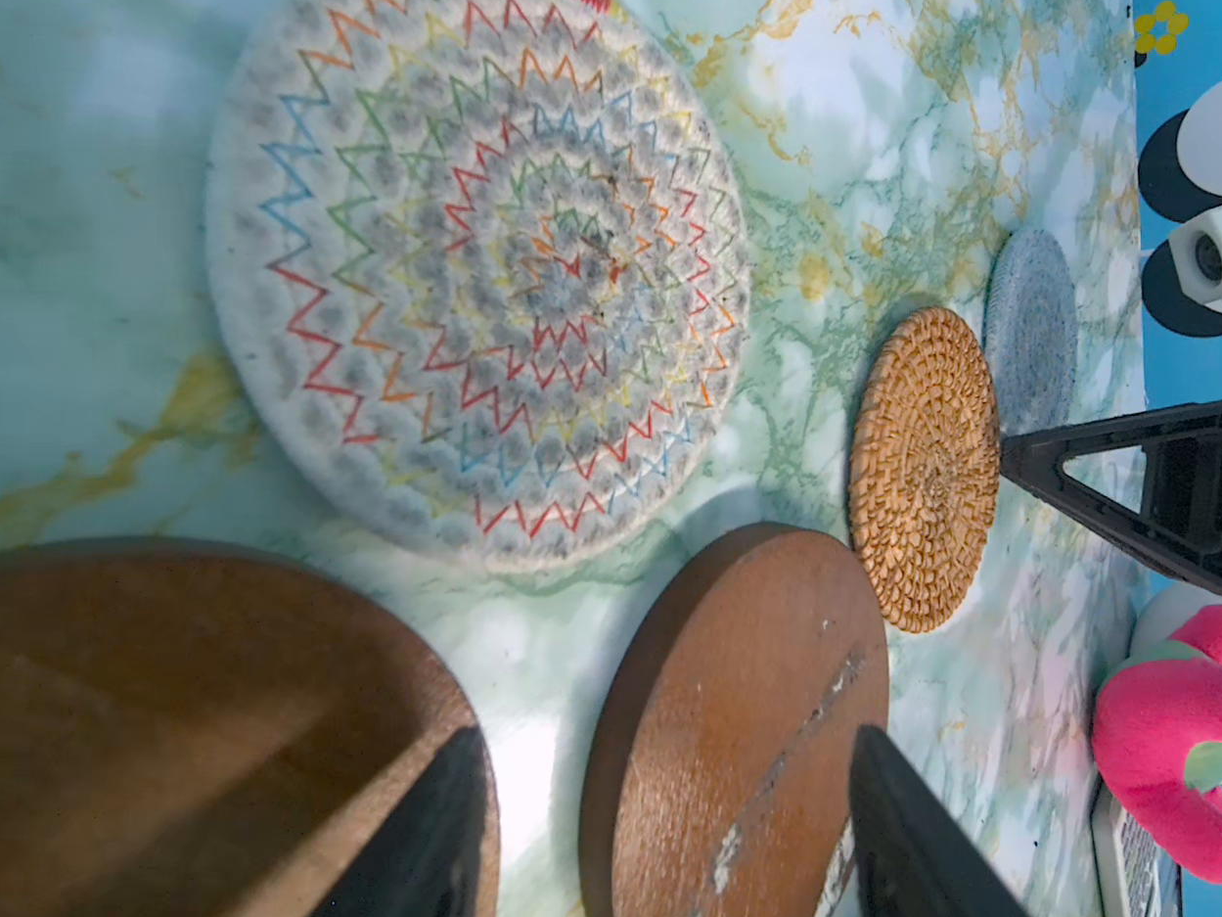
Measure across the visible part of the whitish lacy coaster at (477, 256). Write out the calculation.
Real span ≈ 10.5 cm
Edge pixels: (207, 243), (747, 270)
Span in pixels = √((747 - 207)² + (270 - 243)²) = 541 px
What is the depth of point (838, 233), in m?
0.198
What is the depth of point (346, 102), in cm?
9.7
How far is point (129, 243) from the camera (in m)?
0.084
